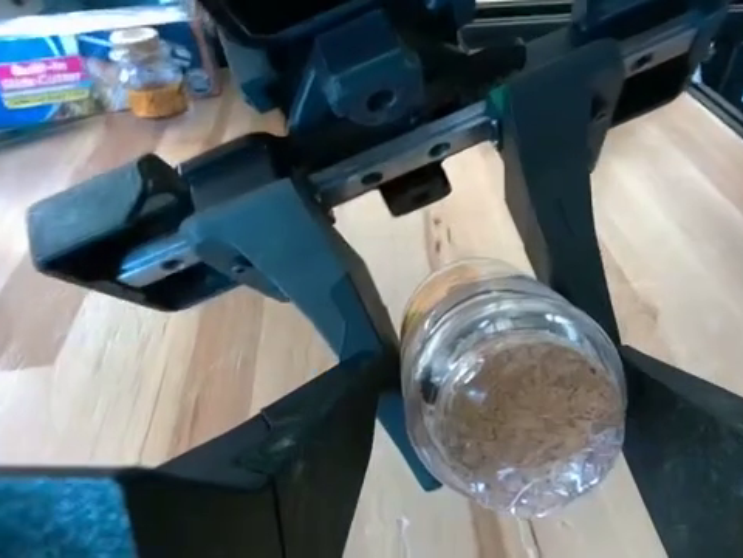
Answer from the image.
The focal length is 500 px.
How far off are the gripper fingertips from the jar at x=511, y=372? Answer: 2.7 cm
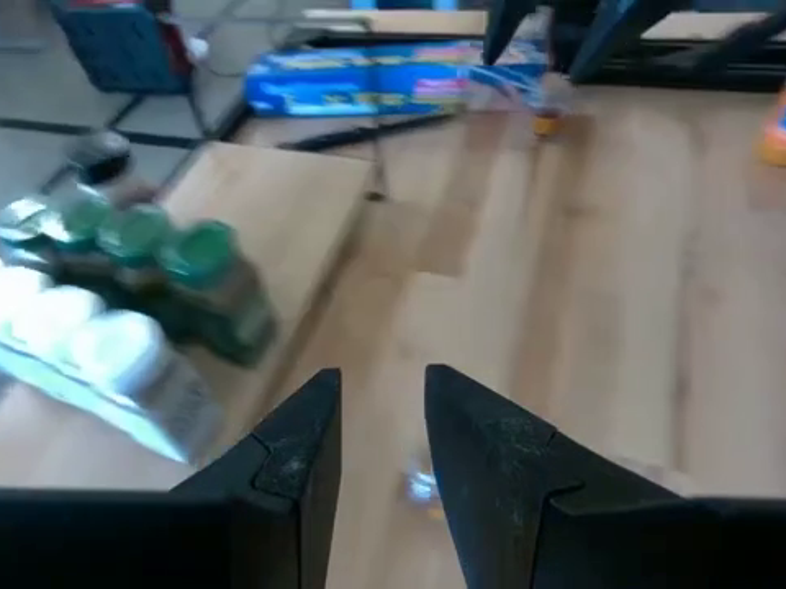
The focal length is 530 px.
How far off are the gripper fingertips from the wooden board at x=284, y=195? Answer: 41.3 cm
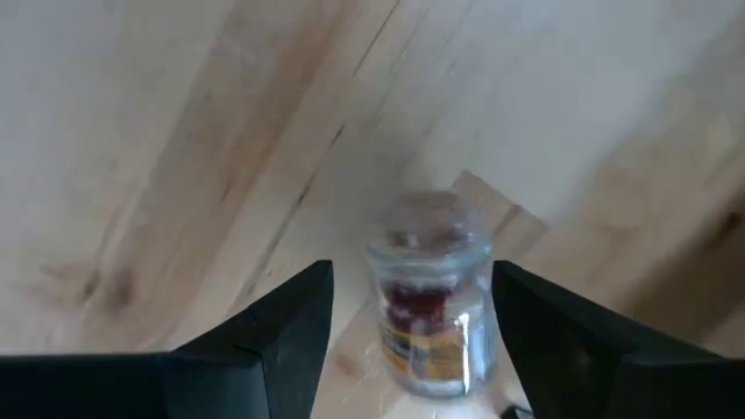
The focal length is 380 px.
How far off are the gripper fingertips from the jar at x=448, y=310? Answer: 1.9 cm
